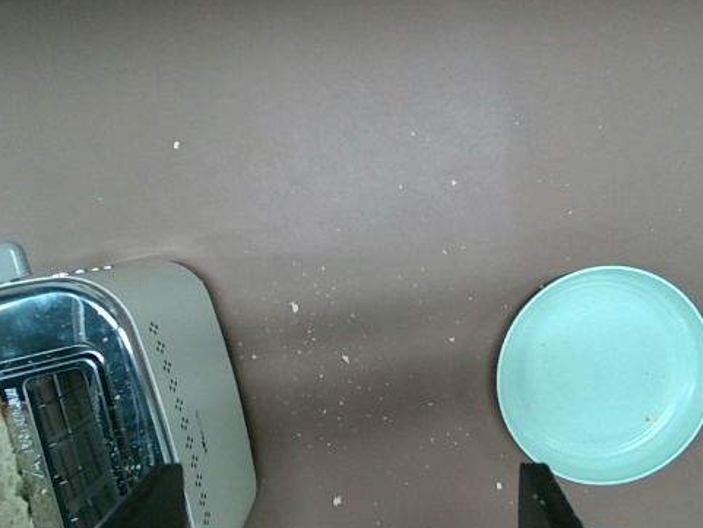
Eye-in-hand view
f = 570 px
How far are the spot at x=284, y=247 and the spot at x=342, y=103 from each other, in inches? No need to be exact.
5in
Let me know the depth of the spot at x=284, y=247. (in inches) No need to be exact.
20in
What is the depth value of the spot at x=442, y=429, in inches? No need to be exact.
21in
